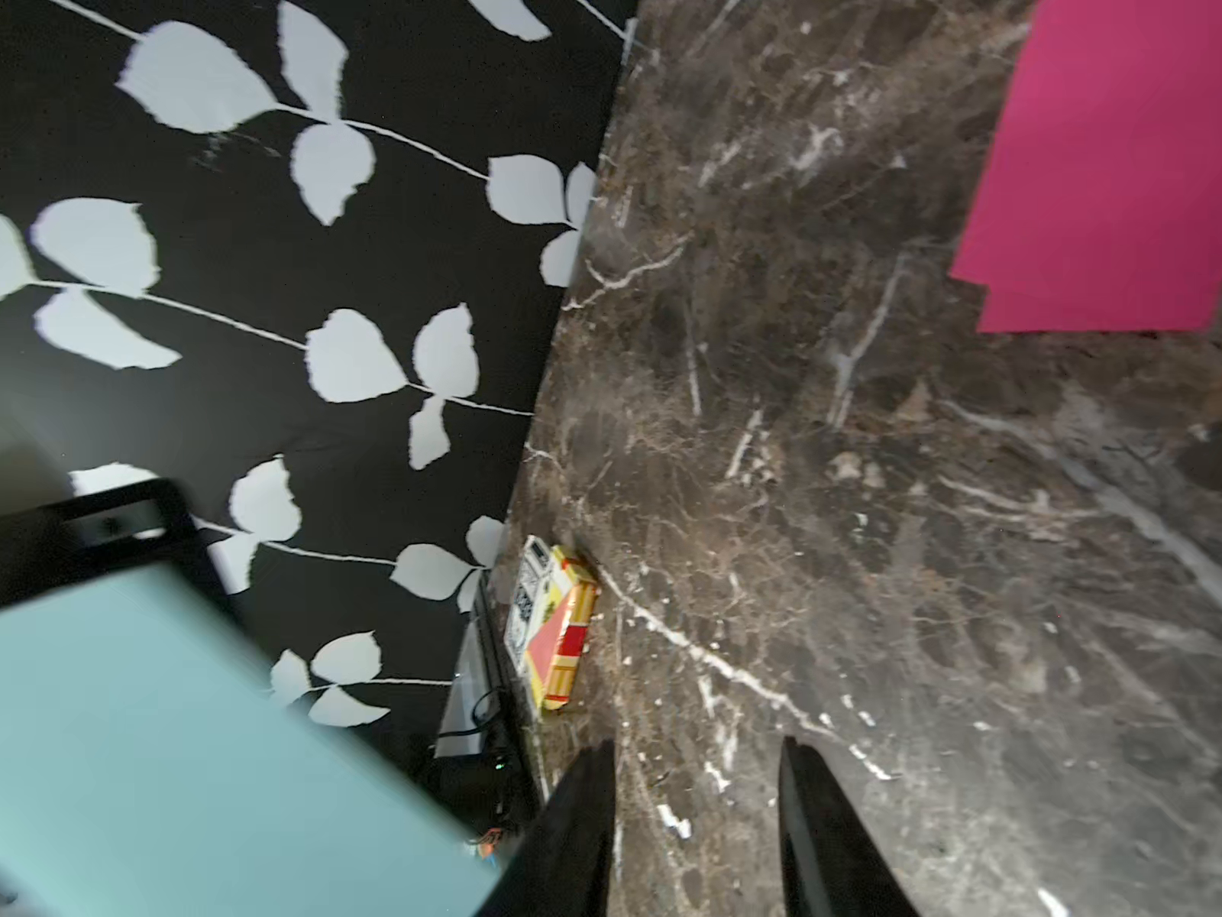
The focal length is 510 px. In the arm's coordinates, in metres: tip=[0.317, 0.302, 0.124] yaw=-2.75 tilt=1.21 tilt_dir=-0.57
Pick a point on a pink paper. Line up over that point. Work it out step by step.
Pink paper: at (1151, 87)
Spot straight below the gripper: (1001, 749)
Offset right in the image: about 0.084 m
Offset up in the image: about 0.158 m
Image right, in the arm's axes = (cos(yaw), sin(yaw)) = (cos(-2.75), sin(-2.75)) = (-0.924, -0.382)
Image up, in the arm's axes = (-sin(yaw), cos(yaw)) = (0.382, -0.924)
Move = offset right * image right + offset up * image up = 0.084 * (-0.924, -0.382) + 0.158 * (0.382, -0.924) = (-0.017, -0.178) m
Goal = tip + move = (0.317, 0.302) + (-0.017, -0.178) = (0.300, 0.124) m
Length of the move = sqrt((-0.017)^2 + (-0.178)^2) = 0.179 m
Lined up already (within 0.02 m)? 0.179 >= 0.02, so no
